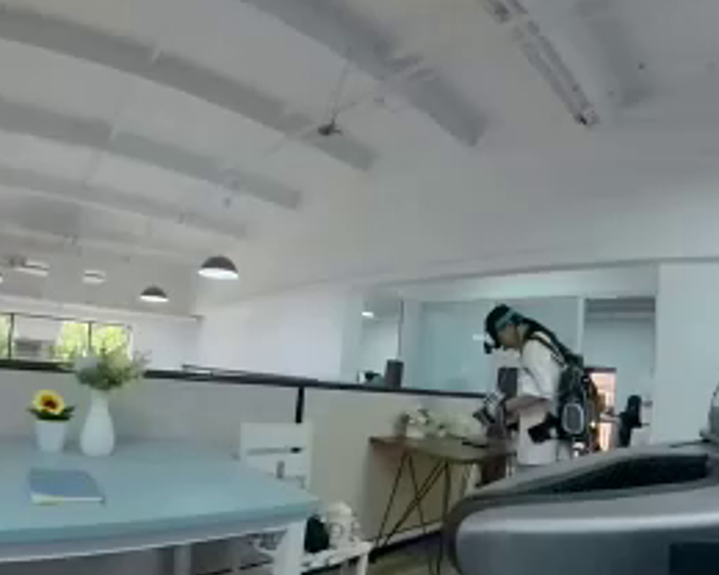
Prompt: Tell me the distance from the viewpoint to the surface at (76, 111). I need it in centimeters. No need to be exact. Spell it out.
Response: four hundred one centimetres

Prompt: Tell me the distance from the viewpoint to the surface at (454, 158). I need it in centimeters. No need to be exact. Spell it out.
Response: four hundred fifty-nine centimetres

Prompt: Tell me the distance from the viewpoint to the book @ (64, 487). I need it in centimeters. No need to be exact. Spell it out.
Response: sixty-six centimetres

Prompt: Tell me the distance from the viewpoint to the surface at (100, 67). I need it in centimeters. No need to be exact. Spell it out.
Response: three hundred forty-four centimetres

